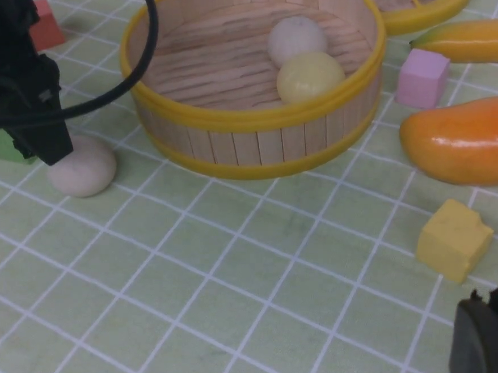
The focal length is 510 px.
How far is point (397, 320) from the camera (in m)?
0.334
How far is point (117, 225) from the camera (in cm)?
39.9
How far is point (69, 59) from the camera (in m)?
0.543
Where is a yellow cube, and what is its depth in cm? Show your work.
Pixel: (454, 240)
Edges: (434, 269), (474, 210)
Size in pixels = √((474 - 434)² + (269 - 210)²) = 71 px
True size ≈ 4.8 cm
Distance from the camera = focal length × true size / size in pixels = 510 × 4.8 / 71 = 34.5 cm
